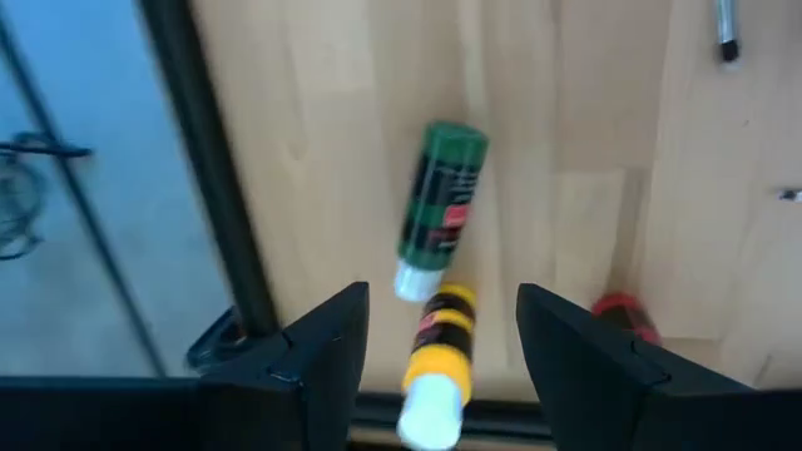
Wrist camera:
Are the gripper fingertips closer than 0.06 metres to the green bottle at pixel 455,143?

no

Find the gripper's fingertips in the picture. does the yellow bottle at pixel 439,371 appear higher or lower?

lower

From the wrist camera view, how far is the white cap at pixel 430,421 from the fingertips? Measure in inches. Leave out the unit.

3.7

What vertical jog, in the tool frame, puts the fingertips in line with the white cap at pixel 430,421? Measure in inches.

down 3.3

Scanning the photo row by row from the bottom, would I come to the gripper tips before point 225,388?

no

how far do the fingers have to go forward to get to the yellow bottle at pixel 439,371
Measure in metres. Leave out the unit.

0.062

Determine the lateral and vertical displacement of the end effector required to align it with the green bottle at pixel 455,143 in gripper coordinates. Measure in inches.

right 0.6; up 1.1

